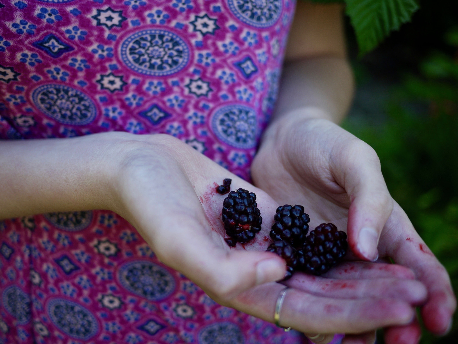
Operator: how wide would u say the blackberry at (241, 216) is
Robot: Roughly 1.9 cm.
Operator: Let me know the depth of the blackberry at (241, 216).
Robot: The depth is 19.9 cm.
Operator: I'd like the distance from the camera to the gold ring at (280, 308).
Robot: Roughly 16.8 cm.
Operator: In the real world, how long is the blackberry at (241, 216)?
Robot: I'd say 2.7 cm.
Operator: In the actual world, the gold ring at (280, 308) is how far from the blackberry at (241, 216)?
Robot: Estimated: 4.8 cm.
